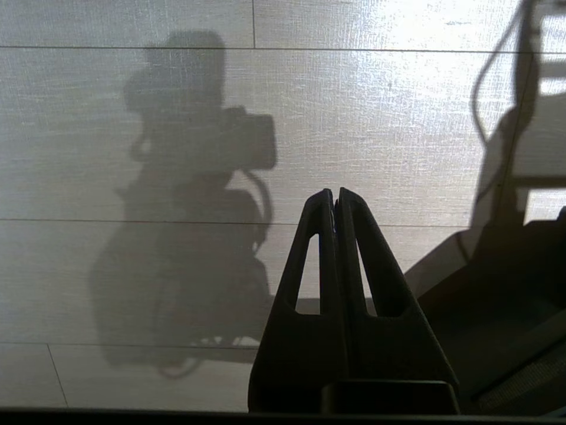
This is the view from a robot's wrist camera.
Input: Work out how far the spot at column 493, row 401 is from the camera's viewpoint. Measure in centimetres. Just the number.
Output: 29.4
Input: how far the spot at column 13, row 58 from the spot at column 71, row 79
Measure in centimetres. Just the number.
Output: 6.0
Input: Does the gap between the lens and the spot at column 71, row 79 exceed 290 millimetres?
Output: Yes.
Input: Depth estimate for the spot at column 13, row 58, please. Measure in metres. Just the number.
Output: 0.408
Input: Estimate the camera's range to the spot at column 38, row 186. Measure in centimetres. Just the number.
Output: 46.4
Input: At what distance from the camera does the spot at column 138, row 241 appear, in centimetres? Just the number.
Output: 48.3
